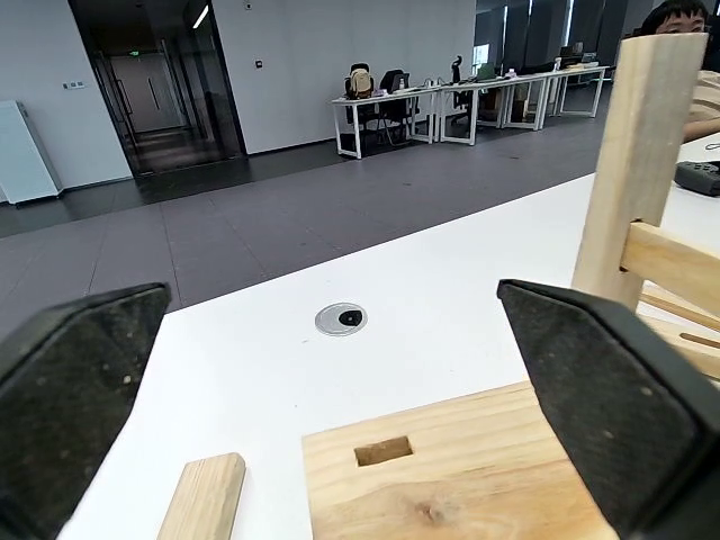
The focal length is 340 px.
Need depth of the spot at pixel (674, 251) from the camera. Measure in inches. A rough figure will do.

7

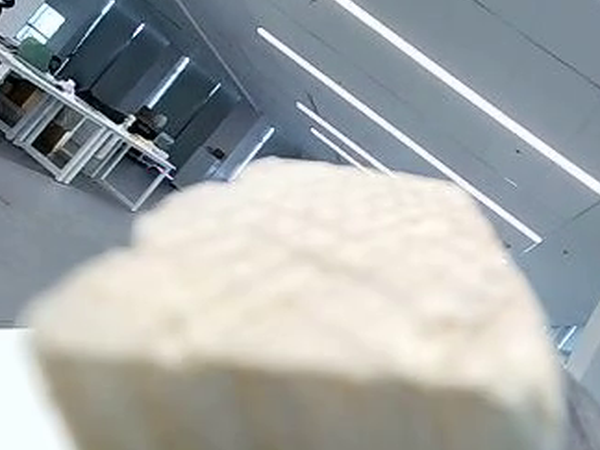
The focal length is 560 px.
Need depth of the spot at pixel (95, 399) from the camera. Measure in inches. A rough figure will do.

2

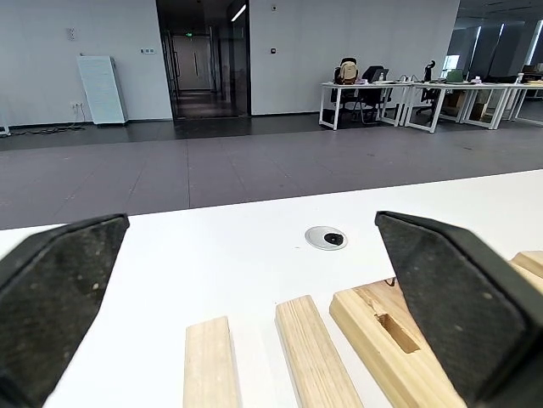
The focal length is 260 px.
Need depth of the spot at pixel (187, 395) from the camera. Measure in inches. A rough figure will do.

7

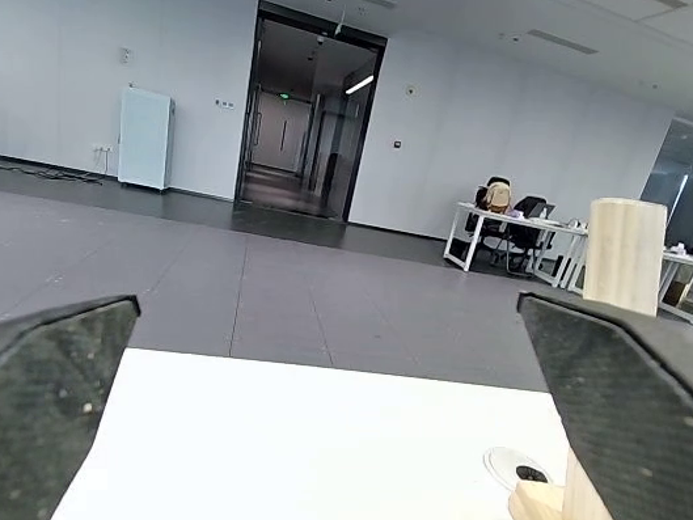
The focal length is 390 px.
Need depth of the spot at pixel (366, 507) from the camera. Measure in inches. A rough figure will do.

11

